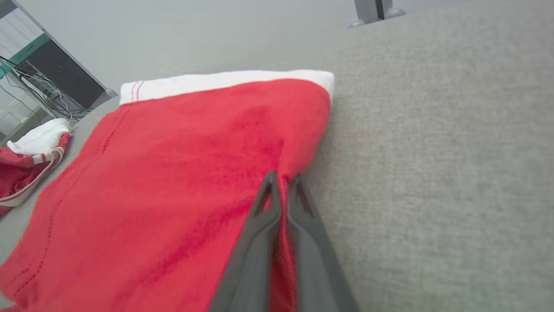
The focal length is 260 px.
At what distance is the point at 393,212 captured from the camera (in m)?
0.10

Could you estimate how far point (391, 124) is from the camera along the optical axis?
0.13 meters

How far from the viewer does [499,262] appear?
0.245 ft

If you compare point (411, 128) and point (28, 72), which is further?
point (28, 72)

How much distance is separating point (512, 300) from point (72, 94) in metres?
2.11

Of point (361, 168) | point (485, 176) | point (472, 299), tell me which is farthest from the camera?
point (361, 168)

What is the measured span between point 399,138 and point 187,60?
75.2cm

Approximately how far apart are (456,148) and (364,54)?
11.5cm

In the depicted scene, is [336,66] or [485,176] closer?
[485,176]

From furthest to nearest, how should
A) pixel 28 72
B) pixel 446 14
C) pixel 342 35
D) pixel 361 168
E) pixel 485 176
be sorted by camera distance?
pixel 28 72, pixel 342 35, pixel 446 14, pixel 361 168, pixel 485 176

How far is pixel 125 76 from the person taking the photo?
3.011 feet

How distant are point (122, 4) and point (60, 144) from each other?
1.667 feet

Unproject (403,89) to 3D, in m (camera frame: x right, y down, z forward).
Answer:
(0.073, -0.039, 0.146)

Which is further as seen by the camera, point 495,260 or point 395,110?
point 395,110

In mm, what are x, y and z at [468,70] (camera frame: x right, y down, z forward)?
(105, -47, 135)

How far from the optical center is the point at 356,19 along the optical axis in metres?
0.50

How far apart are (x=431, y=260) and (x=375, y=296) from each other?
2.3cm

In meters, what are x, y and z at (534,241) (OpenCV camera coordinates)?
(0.082, 0.027, 0.074)

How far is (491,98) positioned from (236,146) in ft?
0.42

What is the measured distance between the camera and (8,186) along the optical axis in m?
0.30

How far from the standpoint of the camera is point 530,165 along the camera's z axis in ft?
0.29

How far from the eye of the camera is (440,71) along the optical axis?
0.14 meters

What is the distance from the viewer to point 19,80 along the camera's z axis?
58.02 inches
